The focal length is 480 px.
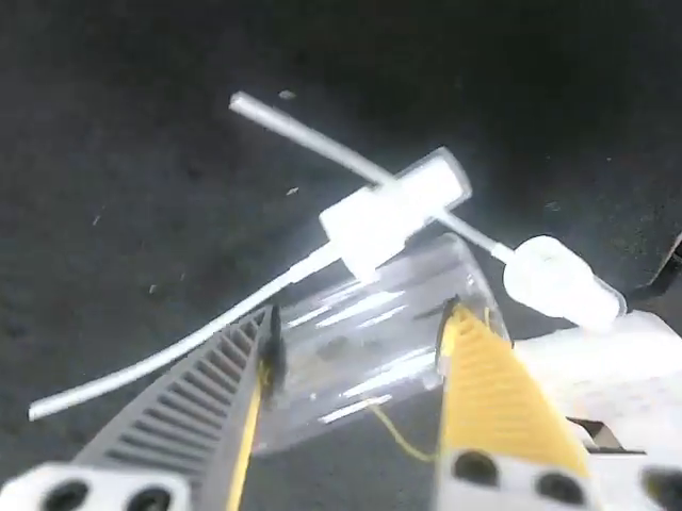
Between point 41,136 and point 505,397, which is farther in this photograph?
point 41,136

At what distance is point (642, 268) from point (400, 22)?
12.4 centimetres

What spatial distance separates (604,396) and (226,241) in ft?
0.528

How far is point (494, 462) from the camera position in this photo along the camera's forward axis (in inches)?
3.01

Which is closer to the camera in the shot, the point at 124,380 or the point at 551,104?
the point at 551,104

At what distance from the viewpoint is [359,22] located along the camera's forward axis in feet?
0.449

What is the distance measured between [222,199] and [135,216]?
0.098 feet

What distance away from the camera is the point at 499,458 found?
77 millimetres

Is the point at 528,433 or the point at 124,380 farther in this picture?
the point at 124,380

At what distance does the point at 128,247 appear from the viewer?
167 millimetres

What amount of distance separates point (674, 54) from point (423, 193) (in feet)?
0.272

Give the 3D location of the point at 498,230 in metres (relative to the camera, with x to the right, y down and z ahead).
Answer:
(0.059, -0.007, 0.168)

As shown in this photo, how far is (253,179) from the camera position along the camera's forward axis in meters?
0.157

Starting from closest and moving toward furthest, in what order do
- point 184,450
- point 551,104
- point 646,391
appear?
point 184,450 < point 551,104 < point 646,391

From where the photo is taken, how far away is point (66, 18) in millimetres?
135

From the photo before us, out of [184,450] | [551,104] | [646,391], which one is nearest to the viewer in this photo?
[184,450]

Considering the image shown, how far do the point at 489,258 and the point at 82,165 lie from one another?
5.54 inches

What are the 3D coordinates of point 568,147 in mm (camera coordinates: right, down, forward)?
(77, -33, 155)

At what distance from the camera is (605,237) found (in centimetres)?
17.0

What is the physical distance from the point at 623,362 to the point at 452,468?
146 millimetres

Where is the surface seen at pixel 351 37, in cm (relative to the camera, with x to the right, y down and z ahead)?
(0.6, -6.1, 13.9)

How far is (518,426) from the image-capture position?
0.087 m

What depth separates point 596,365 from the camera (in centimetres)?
18.8
